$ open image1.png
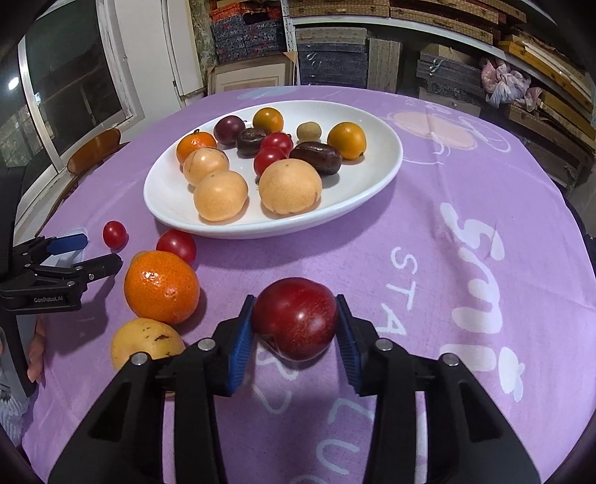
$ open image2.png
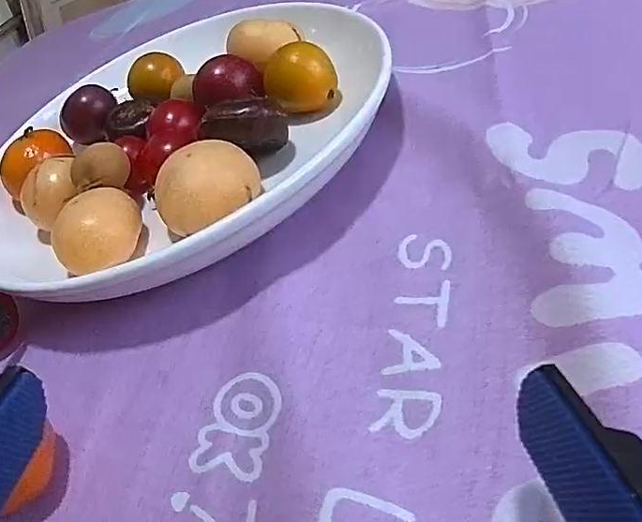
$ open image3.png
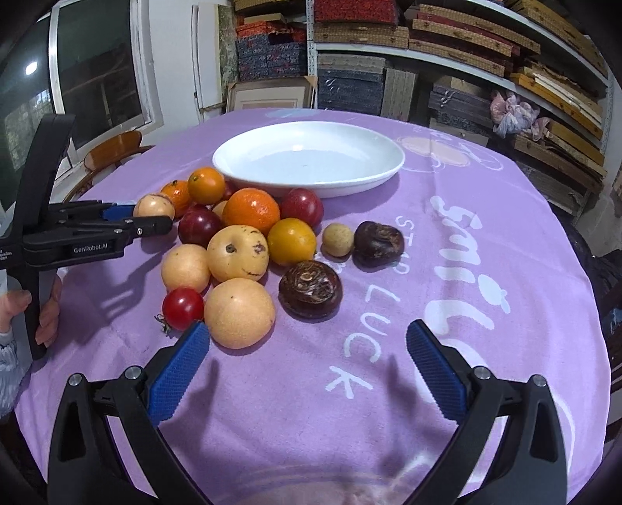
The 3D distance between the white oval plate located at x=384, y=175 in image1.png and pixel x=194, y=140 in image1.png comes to 8 in.
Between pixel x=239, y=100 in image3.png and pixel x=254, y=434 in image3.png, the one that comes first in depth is pixel x=254, y=434 in image3.png.
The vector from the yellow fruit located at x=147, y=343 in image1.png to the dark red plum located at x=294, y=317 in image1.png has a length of 3 in.
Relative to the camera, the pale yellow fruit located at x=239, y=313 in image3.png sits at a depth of 5 in.
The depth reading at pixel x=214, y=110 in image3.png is 54 in.
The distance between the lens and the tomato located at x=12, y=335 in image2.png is 9 in.
